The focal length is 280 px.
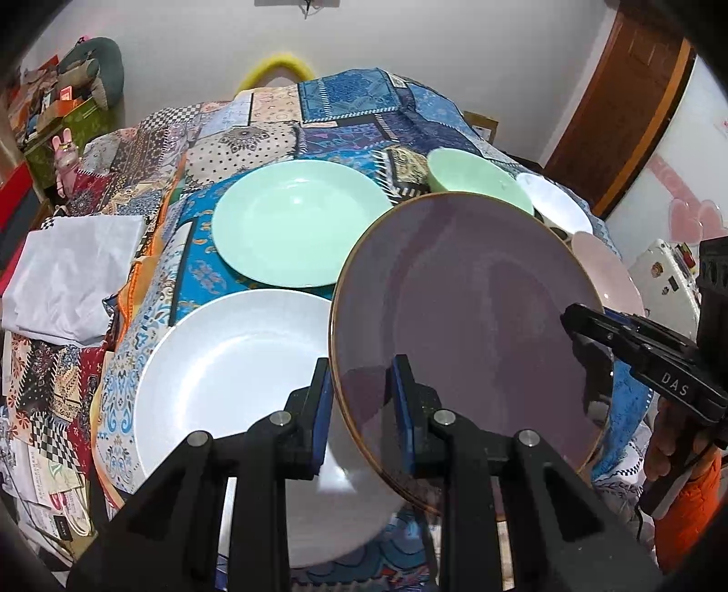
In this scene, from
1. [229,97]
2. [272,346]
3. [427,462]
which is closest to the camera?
[427,462]

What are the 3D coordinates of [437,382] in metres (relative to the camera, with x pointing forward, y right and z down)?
(0.120, 0.033, 0.040)

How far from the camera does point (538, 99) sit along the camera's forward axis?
1.39 metres

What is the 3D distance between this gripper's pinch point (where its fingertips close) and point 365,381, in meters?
0.02

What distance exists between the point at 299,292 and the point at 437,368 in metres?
0.13

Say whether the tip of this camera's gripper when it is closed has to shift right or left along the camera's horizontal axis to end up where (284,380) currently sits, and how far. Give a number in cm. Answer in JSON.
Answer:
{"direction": "left", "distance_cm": 5.5}

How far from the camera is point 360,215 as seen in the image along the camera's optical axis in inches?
11.39

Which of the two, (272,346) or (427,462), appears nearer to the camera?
(427,462)

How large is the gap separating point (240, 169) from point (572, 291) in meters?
0.54

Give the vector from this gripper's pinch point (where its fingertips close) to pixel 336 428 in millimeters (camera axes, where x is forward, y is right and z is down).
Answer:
(37, -19, 52)

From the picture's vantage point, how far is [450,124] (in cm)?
64.2

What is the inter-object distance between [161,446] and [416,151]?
42.0cm

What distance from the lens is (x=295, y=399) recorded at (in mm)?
88

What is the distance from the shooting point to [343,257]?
0.25m

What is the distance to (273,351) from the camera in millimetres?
187

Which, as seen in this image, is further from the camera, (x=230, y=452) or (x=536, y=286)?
(x=536, y=286)

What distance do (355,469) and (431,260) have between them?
13.6cm

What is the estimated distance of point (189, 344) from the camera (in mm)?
171

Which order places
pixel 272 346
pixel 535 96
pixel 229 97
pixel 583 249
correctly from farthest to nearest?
pixel 535 96, pixel 229 97, pixel 583 249, pixel 272 346

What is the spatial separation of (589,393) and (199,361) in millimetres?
262

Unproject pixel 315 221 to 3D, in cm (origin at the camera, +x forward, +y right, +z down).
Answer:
(27.7, -5.1, -7.5)

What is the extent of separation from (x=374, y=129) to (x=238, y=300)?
21.61 inches

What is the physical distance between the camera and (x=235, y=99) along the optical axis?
23.88 inches

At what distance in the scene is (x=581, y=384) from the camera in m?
0.13

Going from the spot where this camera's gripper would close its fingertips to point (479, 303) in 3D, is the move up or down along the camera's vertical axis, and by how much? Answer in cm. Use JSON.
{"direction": "up", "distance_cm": 3.0}

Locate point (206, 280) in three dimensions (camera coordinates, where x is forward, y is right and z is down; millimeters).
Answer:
(213, -137, -12)

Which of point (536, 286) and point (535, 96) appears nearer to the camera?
point (536, 286)
